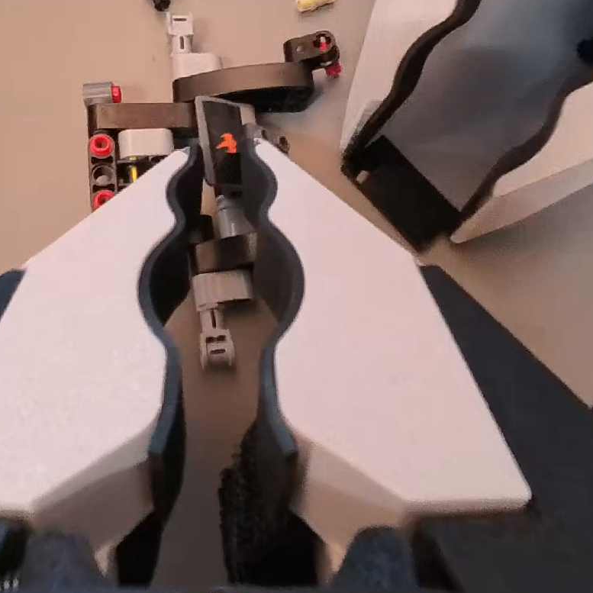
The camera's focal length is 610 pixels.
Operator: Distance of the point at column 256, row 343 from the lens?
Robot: Around 6.5 in.
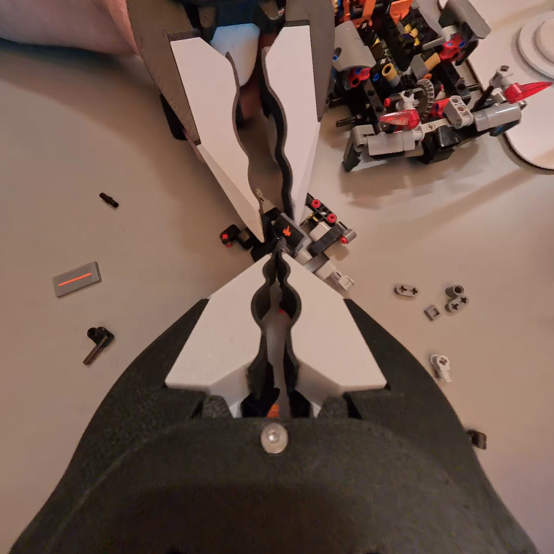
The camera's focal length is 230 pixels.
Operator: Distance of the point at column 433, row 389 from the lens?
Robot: Around 2.5 in.
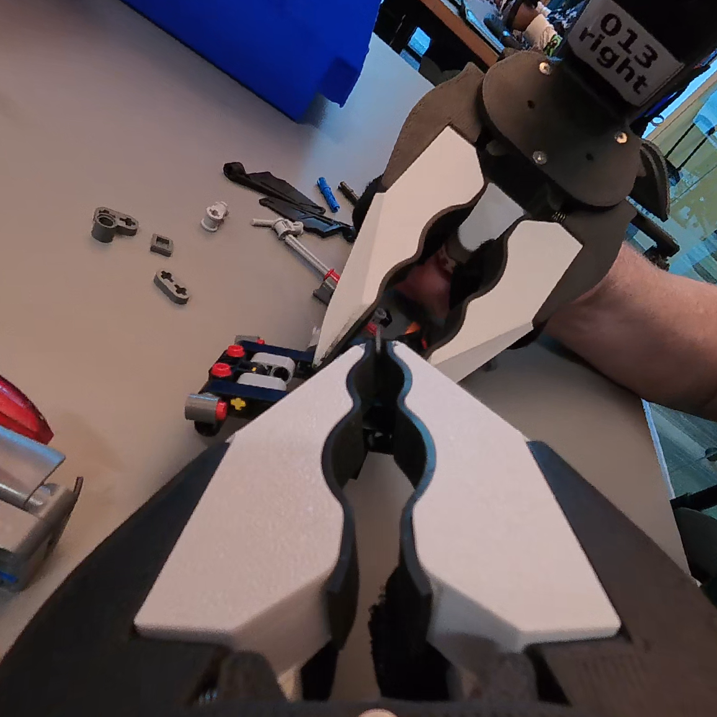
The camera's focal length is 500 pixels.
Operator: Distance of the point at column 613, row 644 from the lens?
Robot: Around 2.3 in.
